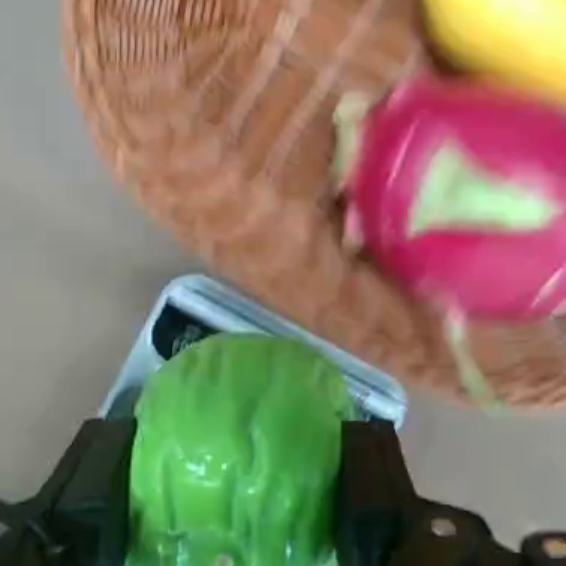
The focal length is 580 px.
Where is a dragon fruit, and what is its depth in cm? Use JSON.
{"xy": [487, 199], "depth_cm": 18.9}
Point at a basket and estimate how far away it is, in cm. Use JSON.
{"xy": [226, 12], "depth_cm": 30.0}
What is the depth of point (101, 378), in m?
0.33
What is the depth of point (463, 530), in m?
0.09
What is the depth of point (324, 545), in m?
0.12
